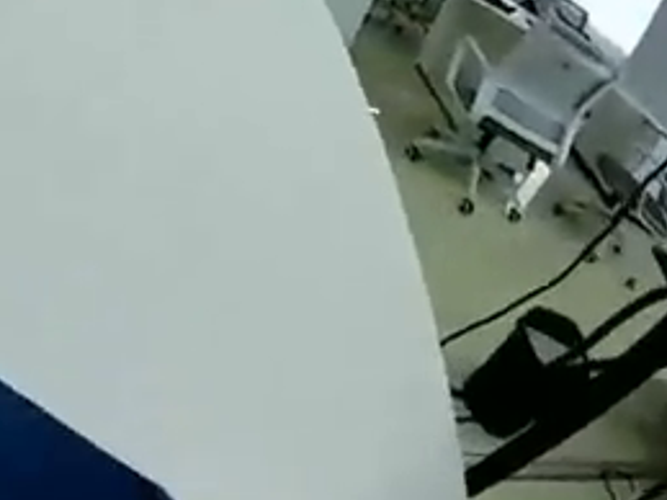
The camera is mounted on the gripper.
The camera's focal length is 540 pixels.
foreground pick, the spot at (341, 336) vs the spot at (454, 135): the spot at (341, 336)
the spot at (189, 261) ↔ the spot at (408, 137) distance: 2.5 metres
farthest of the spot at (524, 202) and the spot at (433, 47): the spot at (433, 47)
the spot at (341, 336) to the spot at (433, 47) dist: 3.5 metres
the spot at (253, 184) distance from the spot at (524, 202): 2.6 metres
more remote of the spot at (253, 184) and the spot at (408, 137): the spot at (408, 137)
